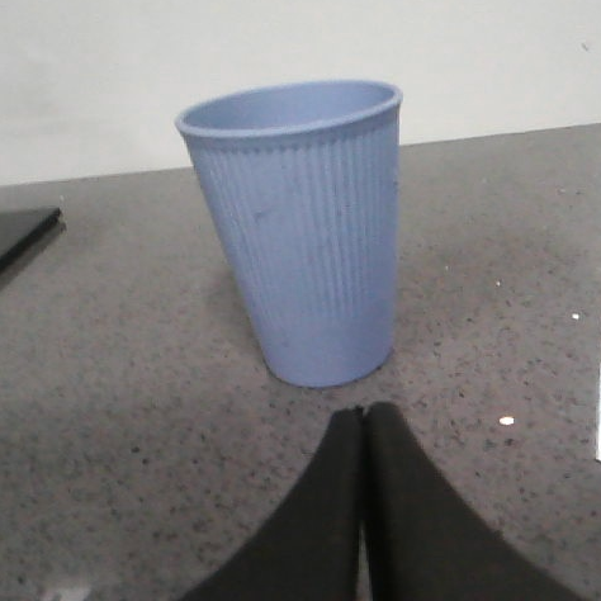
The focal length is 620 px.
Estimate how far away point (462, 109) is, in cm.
54.9
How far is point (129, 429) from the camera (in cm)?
24.1
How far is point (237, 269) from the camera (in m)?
0.233
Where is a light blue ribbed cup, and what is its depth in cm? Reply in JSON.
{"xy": [296, 162], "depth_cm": 19.6}
